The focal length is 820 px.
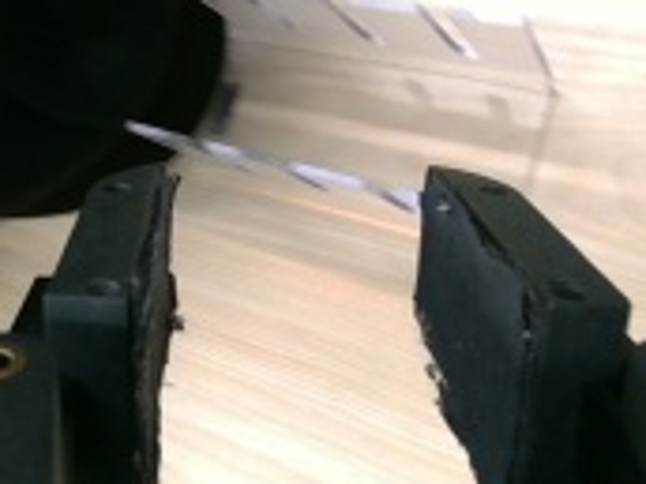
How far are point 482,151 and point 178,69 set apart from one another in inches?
5.06

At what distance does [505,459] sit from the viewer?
0.278 feet

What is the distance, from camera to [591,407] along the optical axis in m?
0.081

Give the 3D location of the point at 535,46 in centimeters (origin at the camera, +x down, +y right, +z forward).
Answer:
(-7.1, 7.5, 30.0)

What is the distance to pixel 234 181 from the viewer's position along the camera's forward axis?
374mm

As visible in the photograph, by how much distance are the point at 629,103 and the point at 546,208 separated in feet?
0.160

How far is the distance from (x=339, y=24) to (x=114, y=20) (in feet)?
0.375

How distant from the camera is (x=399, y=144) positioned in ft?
1.131

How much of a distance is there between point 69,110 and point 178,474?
0.619 feet

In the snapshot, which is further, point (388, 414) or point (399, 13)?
point (388, 414)

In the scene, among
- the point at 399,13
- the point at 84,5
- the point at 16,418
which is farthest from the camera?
the point at 399,13

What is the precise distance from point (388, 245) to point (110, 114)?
13.4 centimetres

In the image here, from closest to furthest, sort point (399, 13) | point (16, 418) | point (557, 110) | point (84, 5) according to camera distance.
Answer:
point (16, 418) → point (84, 5) → point (399, 13) → point (557, 110)

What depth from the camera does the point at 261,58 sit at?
0.376 metres

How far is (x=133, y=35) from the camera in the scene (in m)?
0.250

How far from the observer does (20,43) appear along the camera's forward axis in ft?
0.717

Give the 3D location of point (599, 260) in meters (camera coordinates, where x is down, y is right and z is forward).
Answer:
(0.006, 0.098, 0.310)

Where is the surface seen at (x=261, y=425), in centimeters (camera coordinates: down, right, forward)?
(7.8, -2.7, 35.2)

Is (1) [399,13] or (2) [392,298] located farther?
(2) [392,298]

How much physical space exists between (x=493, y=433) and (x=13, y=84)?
0.182 metres

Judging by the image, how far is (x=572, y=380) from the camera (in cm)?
8.0

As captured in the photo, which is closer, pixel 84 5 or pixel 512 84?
pixel 84 5

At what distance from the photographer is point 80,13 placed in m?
0.229
